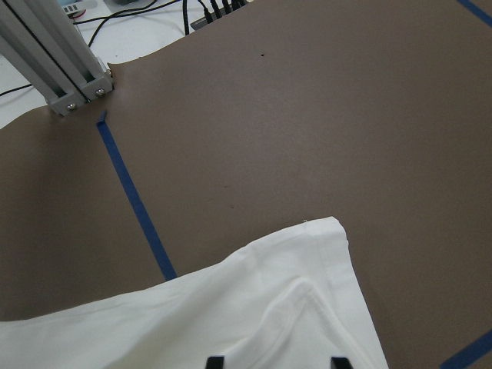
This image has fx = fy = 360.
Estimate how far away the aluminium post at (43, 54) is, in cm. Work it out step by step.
Physical span ≈ 6.5 cm
Edge pixels: (20, 72), (77, 29)
Apparent span = √((77 − 20)² + (72 − 29)²) = 71 px
Distance = focal length × physical span ÷ apparent span = 360 × 6.5 ÷ 71 = 33.0 cm
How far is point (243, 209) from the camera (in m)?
0.313
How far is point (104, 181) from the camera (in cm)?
34.3
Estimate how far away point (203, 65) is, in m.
0.389
